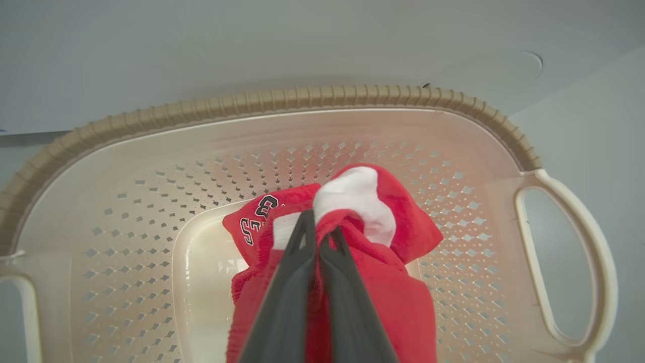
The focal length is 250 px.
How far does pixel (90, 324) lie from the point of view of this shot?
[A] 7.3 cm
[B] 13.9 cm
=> B
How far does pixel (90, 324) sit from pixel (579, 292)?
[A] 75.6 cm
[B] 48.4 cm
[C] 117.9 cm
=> B
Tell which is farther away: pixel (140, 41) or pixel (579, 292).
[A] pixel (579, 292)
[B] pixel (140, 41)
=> A
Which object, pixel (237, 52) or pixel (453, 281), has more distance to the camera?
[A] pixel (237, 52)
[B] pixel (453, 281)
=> B
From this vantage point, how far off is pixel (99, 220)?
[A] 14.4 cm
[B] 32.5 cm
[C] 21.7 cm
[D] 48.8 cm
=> A
